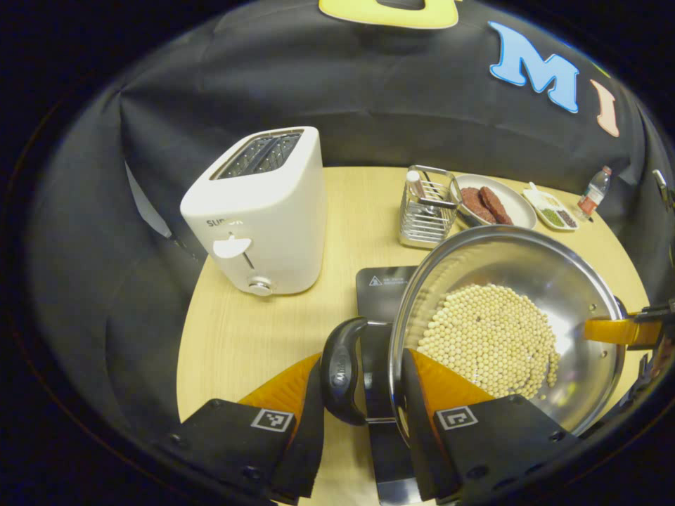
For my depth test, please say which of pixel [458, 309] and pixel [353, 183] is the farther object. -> pixel [353, 183]
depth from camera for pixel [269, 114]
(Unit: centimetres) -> 38.3
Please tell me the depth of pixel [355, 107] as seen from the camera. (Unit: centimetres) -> 38.3
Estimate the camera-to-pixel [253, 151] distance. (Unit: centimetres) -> 25.2
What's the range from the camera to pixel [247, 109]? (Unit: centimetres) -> 36.2
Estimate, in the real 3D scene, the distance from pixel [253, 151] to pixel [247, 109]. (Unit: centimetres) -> 24.6
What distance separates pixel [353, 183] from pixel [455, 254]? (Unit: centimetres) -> 34.2
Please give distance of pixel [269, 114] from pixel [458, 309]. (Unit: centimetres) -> 52.2
